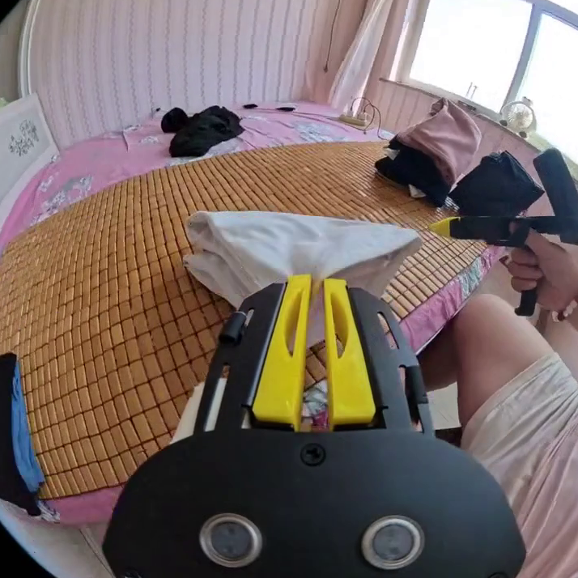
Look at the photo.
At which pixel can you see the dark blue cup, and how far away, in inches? I can't tell, because I don't see any dark blue cup.
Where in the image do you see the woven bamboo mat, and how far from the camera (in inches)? (117, 284), 18.2 inches
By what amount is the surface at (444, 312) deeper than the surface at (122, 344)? 4.7 inches.
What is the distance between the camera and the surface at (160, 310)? It's roughly 16.8 inches from the lens.
